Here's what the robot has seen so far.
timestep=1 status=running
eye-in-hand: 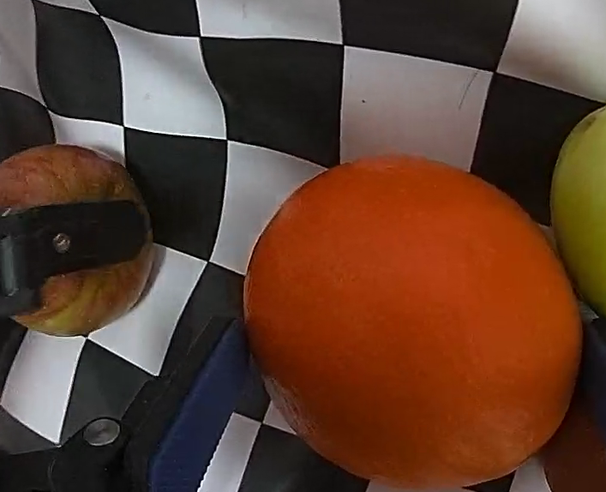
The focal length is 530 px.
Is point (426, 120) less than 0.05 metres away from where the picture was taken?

No

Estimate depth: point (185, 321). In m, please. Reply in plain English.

It's 0.166 metres away.

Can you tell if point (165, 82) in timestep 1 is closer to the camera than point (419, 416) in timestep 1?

No

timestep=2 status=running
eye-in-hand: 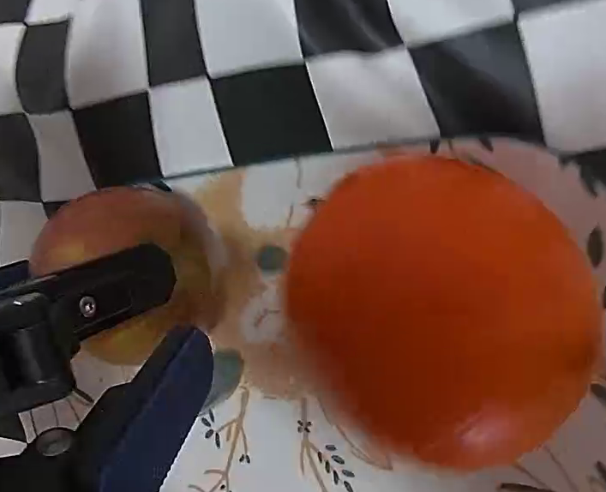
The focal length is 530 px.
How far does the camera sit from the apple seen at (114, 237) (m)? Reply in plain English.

Approximately 0.140 metres.

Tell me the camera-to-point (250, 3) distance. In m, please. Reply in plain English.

Somewhere near 0.132 metres.

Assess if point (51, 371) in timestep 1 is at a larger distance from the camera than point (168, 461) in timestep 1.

Yes

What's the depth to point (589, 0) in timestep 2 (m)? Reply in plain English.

I'd say 0.106 metres.

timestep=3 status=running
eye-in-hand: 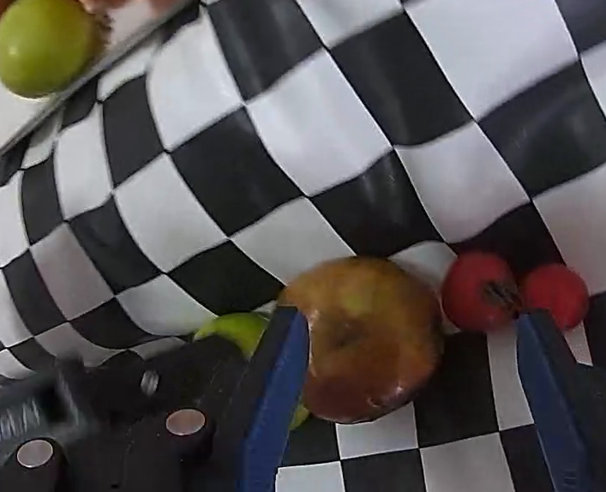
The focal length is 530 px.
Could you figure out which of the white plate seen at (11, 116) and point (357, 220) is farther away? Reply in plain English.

I'd go with the white plate seen at (11, 116).

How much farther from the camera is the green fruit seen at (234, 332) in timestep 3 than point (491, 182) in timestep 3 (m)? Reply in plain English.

Approximately 0.061 metres.

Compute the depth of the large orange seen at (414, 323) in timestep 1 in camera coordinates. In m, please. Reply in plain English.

0.094 metres.

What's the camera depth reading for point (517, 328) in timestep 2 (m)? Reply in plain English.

Close to 0.101 metres.

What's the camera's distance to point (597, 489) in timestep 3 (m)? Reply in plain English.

0.066 metres from the camera.

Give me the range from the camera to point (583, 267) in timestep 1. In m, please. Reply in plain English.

It's roughly 0.099 metres from the lens.

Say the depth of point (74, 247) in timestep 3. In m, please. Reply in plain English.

Its depth is about 0.230 metres.

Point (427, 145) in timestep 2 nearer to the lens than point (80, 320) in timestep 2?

No

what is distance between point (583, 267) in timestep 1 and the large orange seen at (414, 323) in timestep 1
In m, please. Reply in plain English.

The distance is about 0.039 metres.

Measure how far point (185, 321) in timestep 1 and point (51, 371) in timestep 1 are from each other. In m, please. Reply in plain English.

My estimate is 0.064 metres.

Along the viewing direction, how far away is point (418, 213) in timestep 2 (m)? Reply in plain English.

0.110 metres.

